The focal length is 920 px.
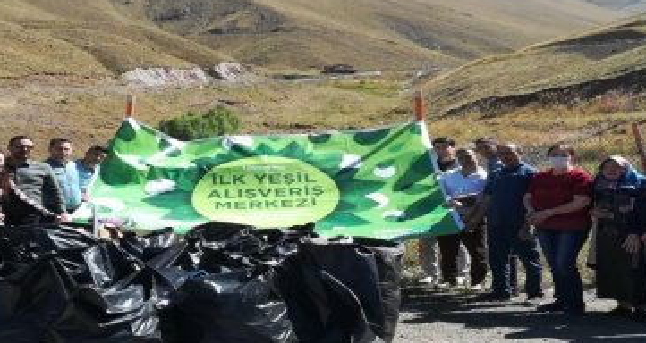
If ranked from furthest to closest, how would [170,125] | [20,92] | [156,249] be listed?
[20,92] → [170,125] → [156,249]

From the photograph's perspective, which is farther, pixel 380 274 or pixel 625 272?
pixel 625 272

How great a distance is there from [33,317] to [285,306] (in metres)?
1.70

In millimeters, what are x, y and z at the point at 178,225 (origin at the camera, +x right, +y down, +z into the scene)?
(-1289, 486, 8129)

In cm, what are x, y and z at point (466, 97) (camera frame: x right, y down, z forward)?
(918, -478, 6030)

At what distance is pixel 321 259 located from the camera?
6160 mm

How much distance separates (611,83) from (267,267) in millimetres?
41060

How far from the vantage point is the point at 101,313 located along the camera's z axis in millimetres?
5426

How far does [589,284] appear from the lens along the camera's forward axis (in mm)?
9664

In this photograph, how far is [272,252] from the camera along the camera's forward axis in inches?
257

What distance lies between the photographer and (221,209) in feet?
27.8

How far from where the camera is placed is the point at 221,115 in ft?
153

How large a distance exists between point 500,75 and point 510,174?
5815 centimetres

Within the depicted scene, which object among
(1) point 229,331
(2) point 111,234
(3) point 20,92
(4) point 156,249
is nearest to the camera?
(1) point 229,331

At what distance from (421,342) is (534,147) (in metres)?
24.2

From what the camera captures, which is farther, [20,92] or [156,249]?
[20,92]

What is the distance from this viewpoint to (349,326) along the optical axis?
236 inches

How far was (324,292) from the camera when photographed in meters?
6.05

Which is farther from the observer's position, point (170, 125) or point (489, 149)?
point (170, 125)

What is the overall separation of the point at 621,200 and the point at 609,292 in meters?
0.84

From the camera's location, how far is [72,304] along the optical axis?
5.42 m

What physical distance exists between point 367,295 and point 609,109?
3661 cm

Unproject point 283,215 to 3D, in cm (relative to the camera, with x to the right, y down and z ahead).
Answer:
(-36, 40, 849)
